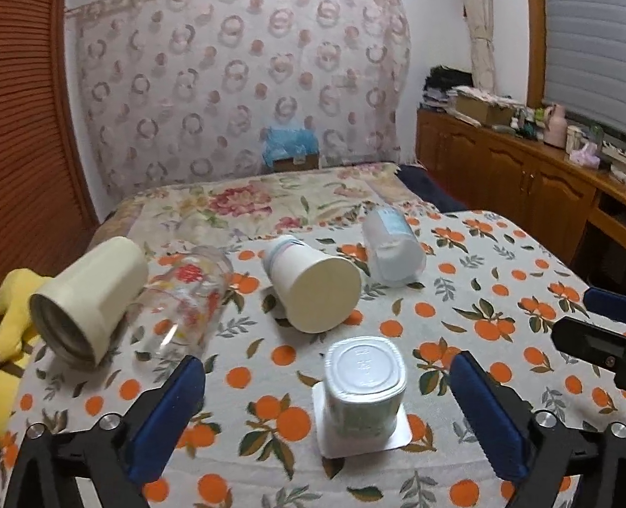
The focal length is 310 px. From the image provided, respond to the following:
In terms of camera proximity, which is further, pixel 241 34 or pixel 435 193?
pixel 241 34

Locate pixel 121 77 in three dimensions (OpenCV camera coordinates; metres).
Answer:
(-1.303, -1.204, 1.508)

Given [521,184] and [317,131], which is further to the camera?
[317,131]

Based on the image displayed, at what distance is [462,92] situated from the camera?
5.114 ft

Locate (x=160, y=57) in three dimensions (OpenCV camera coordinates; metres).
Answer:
(-1.016, -1.303, 1.527)

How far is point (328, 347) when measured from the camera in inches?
9.70

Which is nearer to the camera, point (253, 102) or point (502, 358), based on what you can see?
point (502, 358)

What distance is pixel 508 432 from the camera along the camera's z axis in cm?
5.9

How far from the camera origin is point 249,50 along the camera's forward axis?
1666mm

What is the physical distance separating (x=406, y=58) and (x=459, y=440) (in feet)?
7.728

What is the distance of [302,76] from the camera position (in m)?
1.838

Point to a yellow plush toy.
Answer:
(13, 330)

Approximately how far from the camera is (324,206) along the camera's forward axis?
112.8 cm

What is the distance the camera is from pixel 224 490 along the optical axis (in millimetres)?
145

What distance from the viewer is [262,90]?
1838mm

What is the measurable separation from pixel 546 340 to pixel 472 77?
220.7 centimetres

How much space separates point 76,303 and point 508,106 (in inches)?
79.53

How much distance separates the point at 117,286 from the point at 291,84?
199.6 centimetres
